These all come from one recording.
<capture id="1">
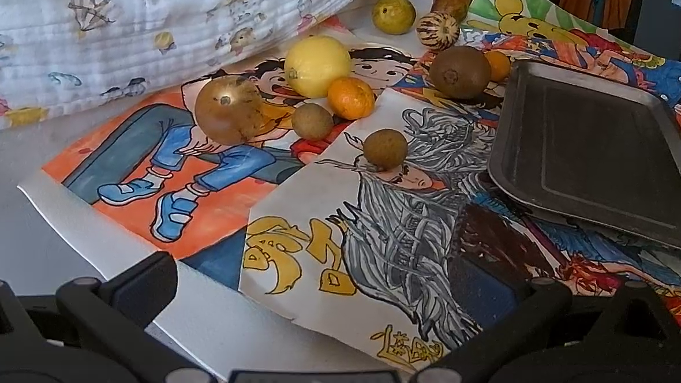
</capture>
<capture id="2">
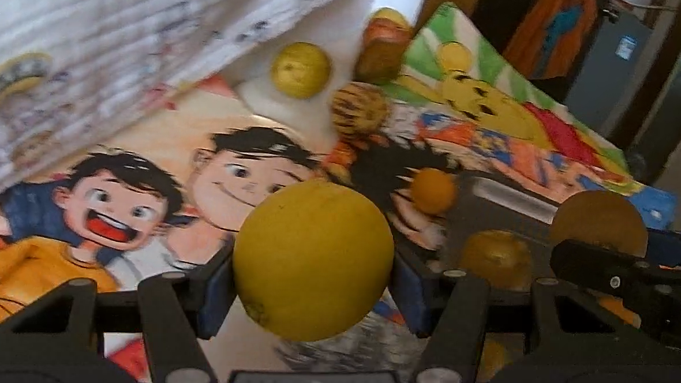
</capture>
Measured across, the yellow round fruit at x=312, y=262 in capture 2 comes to 48 mm.
